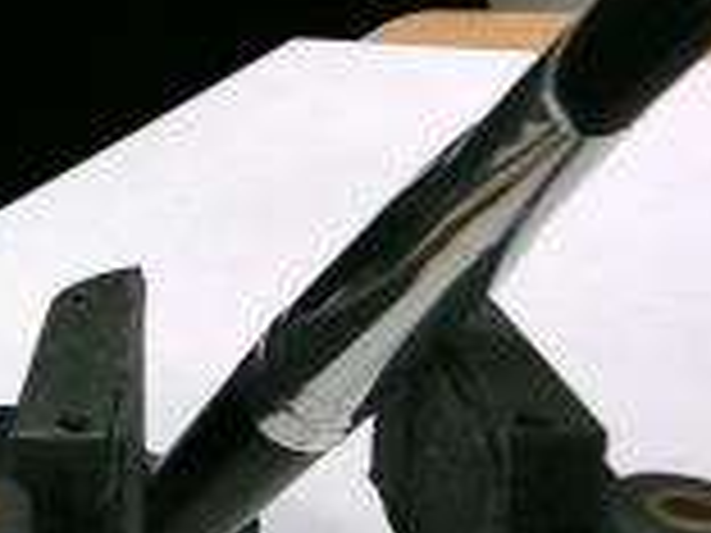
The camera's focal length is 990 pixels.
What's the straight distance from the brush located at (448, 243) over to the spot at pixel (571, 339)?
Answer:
9.1 inches
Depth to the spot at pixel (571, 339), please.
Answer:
11.9 inches
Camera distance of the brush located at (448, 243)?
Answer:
3.1 inches
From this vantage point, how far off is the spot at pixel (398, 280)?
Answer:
3.2 inches
